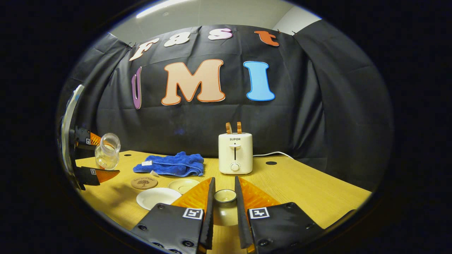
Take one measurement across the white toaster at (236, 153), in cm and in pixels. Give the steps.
True span: about 12.4 cm
Endpoints: (218, 153), (252, 153)
Span in pixels = 252 - 218 = 34 px
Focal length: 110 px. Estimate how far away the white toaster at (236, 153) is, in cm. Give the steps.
Distance from the camera = focal length * true span / span in pixels = 110 * 12.4 / 34 = 40.1 cm
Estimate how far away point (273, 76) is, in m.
0.572
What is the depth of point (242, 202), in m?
0.079
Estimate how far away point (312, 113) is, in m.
0.506
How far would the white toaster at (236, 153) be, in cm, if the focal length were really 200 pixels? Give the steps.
Distance from the camera = focal length * true span / span in pixels = 200 * 12.4 / 34 = 72.9 cm
